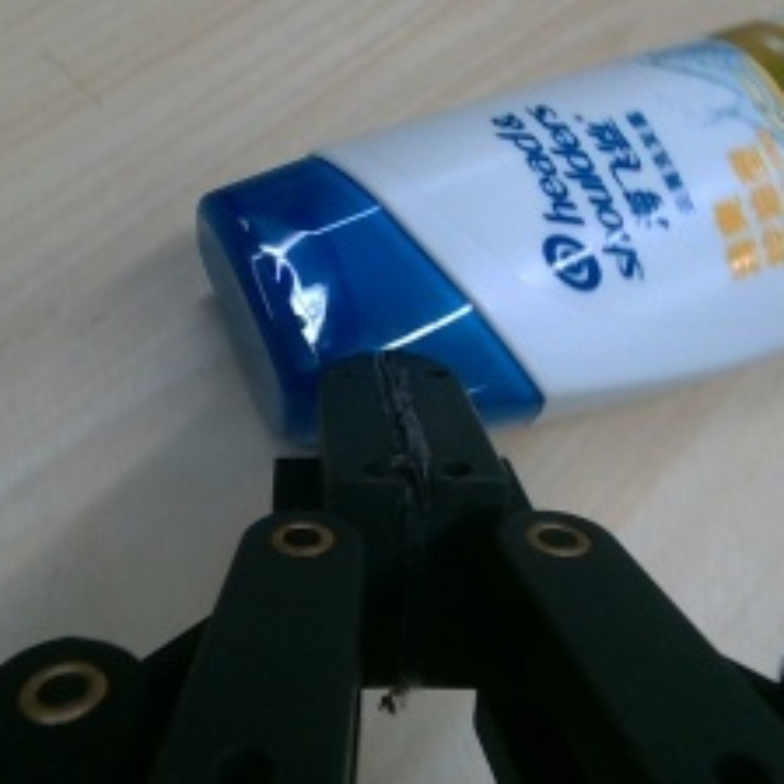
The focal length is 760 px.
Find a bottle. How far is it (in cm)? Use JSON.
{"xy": [589, 236], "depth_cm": 12.3}
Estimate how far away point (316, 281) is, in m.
0.112
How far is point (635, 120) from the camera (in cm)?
12.8
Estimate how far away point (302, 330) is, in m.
0.104
